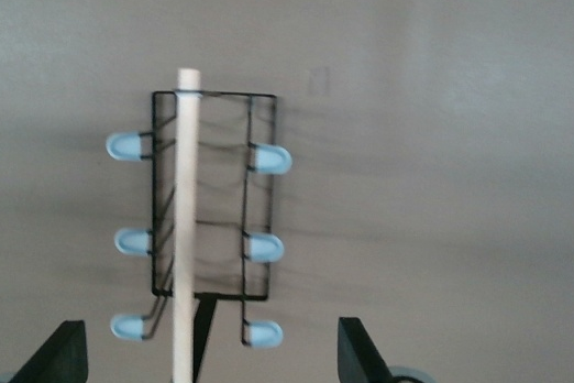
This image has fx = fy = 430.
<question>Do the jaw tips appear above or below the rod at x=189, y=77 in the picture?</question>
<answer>Below.</answer>
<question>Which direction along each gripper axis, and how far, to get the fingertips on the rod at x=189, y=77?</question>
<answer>Left by 2.3 cm, up by 10.9 cm and forward by 12.4 cm.</answer>
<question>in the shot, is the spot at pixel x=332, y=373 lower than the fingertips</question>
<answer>Yes.</answer>
